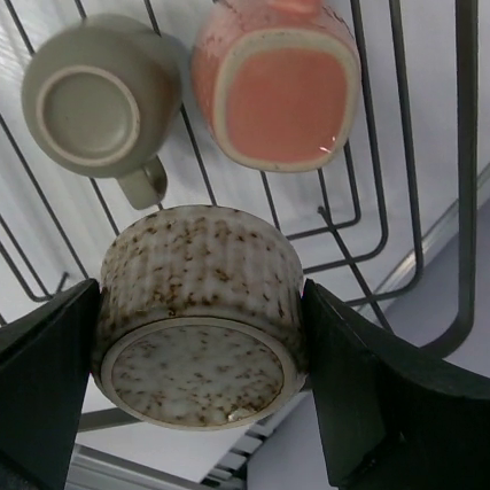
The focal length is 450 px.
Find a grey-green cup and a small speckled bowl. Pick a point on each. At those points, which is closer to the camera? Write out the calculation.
Grey-green cup: at (101, 87), depth ≈ 16.8 cm
Small speckled bowl: at (199, 350), depth ≈ 12.1 cm
Depths: 12.1 < 16.8
Answer: small speckled bowl
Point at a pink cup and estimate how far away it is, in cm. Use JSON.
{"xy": [274, 59], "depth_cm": 12.9}
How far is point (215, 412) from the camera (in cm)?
14.1
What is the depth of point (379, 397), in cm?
7.2
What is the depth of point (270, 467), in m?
0.42
